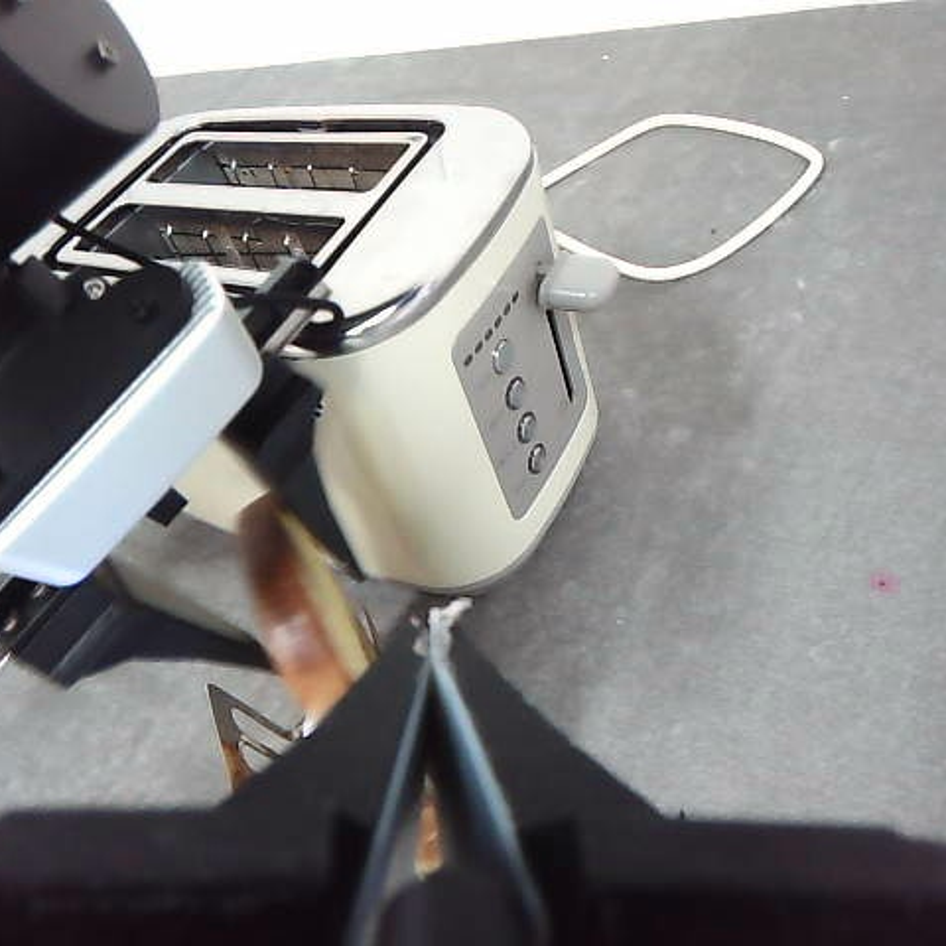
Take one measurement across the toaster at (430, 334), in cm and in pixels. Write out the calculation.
True span ≈ 24.6 cm
Endpoints: (245, 110), (564, 496)
Apparent span = √((564 − 245)² + (496 − 110)²) = 501 px
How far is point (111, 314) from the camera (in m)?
0.212
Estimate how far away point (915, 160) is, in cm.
55.1
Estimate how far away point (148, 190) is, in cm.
41.6
